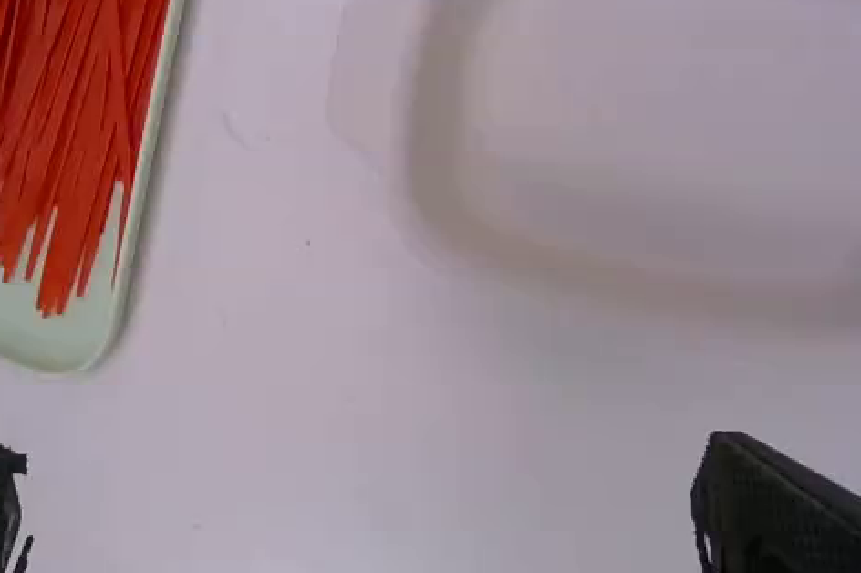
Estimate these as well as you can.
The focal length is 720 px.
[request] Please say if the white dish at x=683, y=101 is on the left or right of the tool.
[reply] right
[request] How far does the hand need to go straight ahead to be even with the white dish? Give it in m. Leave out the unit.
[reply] 0.185
